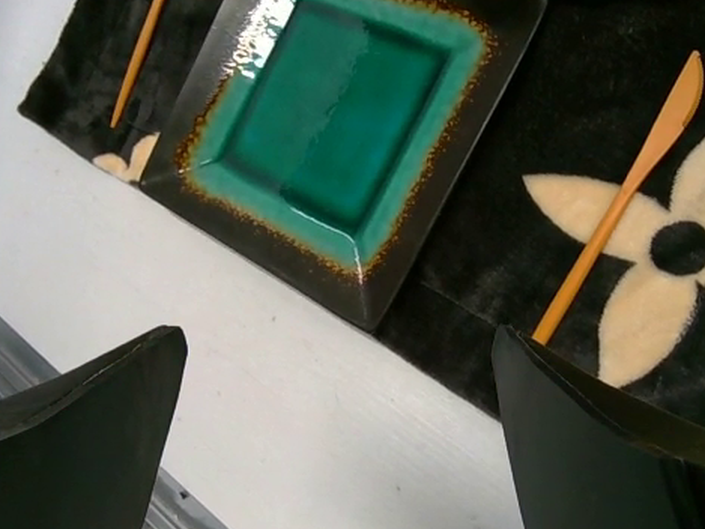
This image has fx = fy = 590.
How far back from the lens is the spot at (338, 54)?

0.371 m

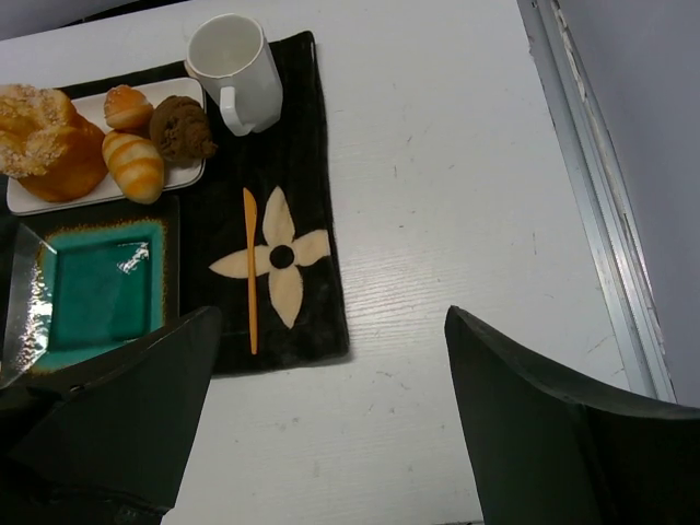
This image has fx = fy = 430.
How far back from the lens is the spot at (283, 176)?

0.491 m

